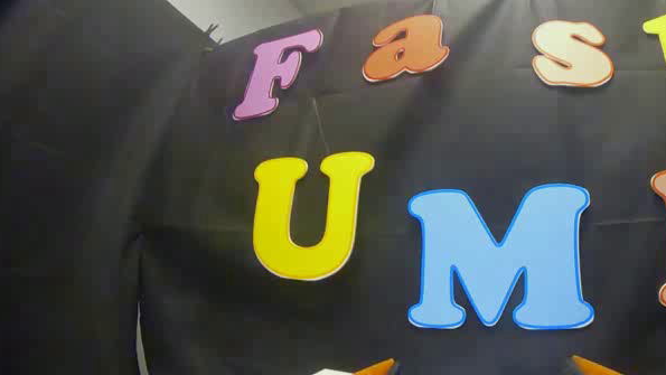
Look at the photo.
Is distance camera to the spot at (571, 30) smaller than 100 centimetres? yes
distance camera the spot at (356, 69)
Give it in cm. 89 centimetres
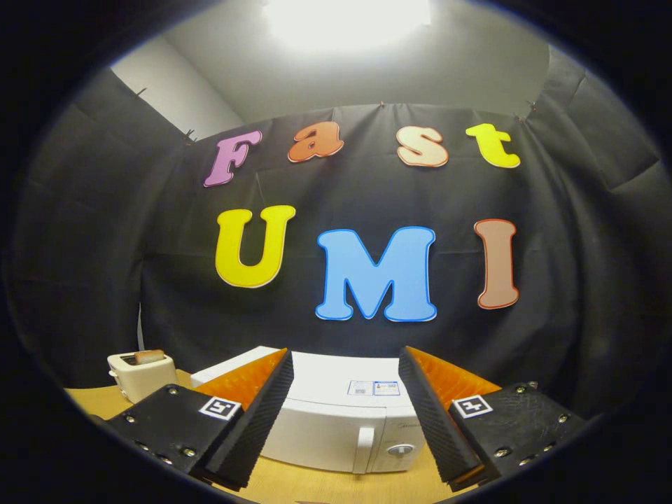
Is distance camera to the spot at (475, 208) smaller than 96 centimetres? yes
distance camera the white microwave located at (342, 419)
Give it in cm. 23 centimetres
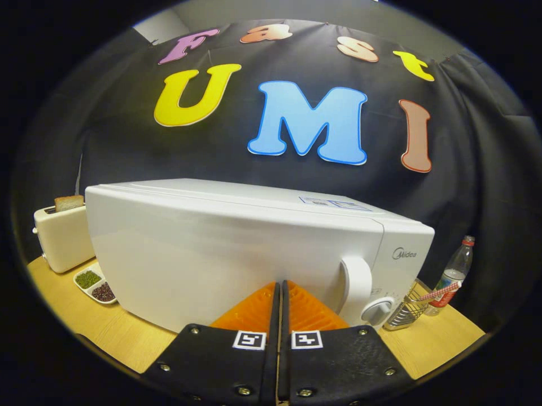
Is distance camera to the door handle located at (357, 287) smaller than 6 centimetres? no
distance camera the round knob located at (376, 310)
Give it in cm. 13 centimetres
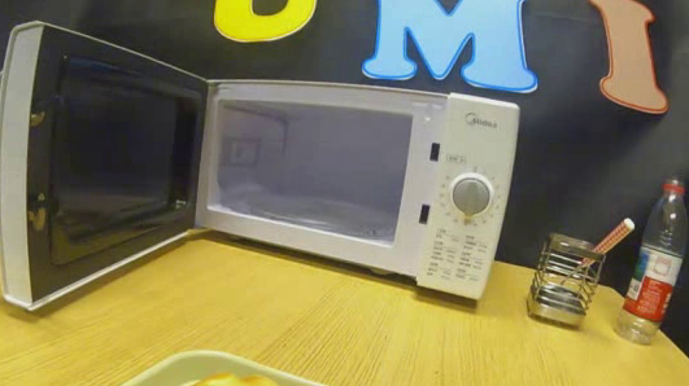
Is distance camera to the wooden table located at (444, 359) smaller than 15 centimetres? no
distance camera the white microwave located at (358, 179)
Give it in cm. 56 centimetres
